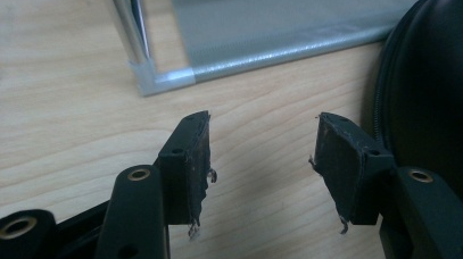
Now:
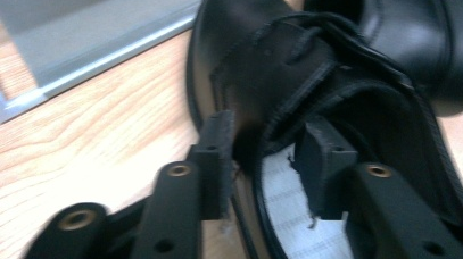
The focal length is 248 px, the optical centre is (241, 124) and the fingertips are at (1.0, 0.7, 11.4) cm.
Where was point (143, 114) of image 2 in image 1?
[301, 135]
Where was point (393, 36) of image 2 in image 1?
out of view
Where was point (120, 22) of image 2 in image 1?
[286, 16]
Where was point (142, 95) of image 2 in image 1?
[302, 110]
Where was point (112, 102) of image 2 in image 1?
[264, 107]
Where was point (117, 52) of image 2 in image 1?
[280, 51]
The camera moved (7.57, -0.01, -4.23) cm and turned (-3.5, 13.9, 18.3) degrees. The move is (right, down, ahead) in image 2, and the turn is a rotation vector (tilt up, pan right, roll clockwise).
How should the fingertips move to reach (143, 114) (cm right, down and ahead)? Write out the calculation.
Same point in image 1: (301, 135)
Lens distortion: small
Corrected for the turn = (301, 135) rotated by (3.5, -13.9, -18.3) degrees = (239, 110)
Disparity in x = 239 − 143 = 96 px
Pixels from centre = 239 − 241 = -2 px
Depth = (focal length × move right − pixels from centre × move ahead) ÷ disparity = (248 × 7.57 − (-2) × (-4.23)) ÷ 96 = (1877.36 − 8.46) ÷ 96 = 1868.9 ÷ 96 = 19.5 cm
Right of the camera = (x − centre x) × depth ÷ focal length = (143 − 241) × 19.5 ÷ 248 = -7.7 cm
Down from the camera = (y − centre y) × depth ÷ focal length = (114 − 124) × 19.5 ÷ 248 = -0.8 cm
Offset = (right, down, depth) − fingertips = (-7.7, -0.8, 19.5) − (1.0, 0.7, 11.4) = (-8.7, -1.5, 8.1) cm
Would closing now pinch that exact spot? no
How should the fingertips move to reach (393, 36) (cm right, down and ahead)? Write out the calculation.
Same point in image 1: out of view, so can't triangulate
Estimated depth ≈ 13.2 cm
Right of the camera = (x − centre x) × depth ÷ focal length = (393 − 241) × 13.2 ÷ 248 = 8.1 cm
Down from the camera = (y − centre y) × depth ÷ focal length = (36 − 124) × 13.2 ÷ 248 = -4.7 cm
Offset = (right, down, depth) − fingertips = (8.1, -4.7, 13.2) − (1.0, 0.7, 11.4) = (7.1, -5.4, 1.8) cm
Would closing now pinch that exact spot? no
